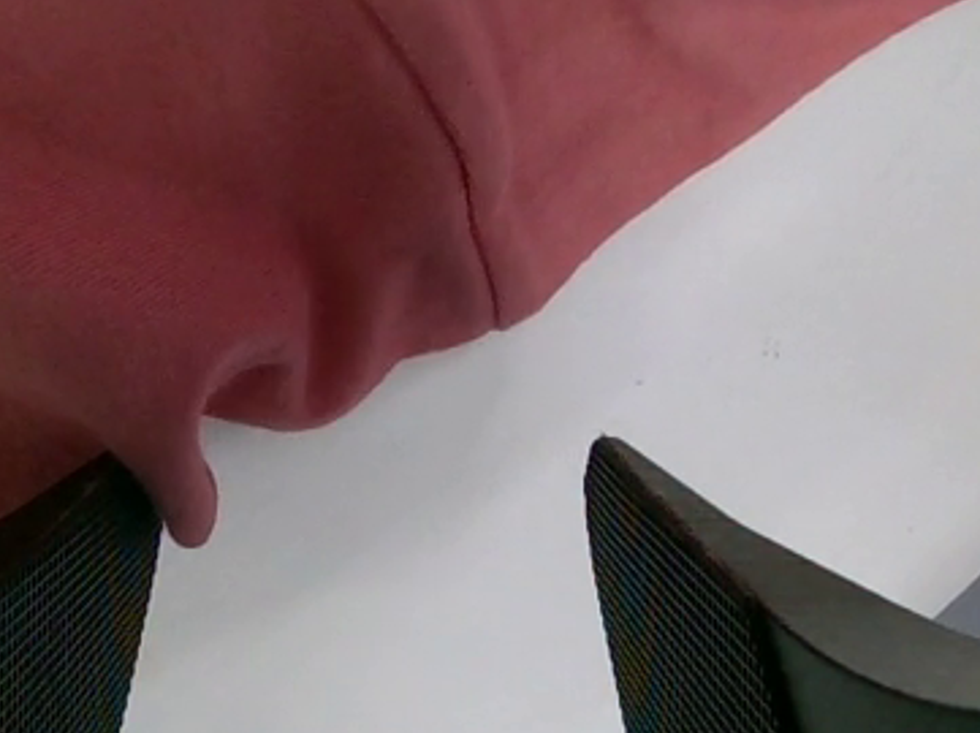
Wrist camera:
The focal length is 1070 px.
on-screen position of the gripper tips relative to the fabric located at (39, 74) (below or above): below
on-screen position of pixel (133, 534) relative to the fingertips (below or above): below
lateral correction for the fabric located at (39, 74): left
